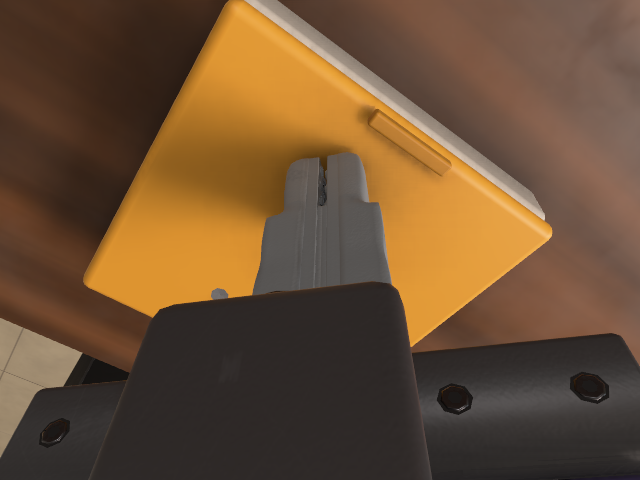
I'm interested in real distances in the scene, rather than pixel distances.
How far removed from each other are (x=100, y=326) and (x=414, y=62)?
0.663 feet

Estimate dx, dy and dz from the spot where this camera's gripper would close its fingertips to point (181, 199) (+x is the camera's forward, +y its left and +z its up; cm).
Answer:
(0.6, 5.1, -0.2)

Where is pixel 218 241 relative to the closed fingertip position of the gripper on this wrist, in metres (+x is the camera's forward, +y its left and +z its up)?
(0.016, 0.040, -0.016)

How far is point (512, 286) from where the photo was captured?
0.217m

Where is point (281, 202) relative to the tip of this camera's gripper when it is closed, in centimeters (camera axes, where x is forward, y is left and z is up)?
(0.4, 1.7, -0.3)

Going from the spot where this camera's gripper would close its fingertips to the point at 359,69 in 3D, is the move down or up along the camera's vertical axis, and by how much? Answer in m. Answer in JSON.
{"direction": "up", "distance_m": 0.039}

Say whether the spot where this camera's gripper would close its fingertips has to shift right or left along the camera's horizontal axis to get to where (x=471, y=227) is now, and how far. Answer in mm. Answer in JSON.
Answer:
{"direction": "right", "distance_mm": 49}

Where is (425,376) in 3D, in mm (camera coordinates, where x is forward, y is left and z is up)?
(70, -15, -20)

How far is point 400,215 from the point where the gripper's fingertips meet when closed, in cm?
2.5

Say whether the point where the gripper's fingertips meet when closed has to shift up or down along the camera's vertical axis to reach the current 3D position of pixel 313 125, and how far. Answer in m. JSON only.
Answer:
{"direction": "up", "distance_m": 0.019}

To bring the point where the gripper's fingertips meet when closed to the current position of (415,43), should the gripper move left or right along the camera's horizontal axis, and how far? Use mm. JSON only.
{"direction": "right", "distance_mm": 28}

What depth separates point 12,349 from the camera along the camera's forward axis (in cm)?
151.4

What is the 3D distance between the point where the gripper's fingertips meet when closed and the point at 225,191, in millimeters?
35

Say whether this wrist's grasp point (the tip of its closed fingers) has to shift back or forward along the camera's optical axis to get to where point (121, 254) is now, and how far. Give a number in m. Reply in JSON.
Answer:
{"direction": "forward", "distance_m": 0.022}

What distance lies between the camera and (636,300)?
0.218 m

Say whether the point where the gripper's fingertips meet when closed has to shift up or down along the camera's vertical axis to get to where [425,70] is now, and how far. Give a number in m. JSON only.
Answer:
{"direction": "up", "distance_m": 0.042}

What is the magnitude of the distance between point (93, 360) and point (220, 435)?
100.7 cm

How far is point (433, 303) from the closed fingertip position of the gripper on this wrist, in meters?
0.064

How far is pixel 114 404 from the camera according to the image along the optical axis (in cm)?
7.6

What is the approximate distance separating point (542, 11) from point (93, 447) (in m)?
0.165
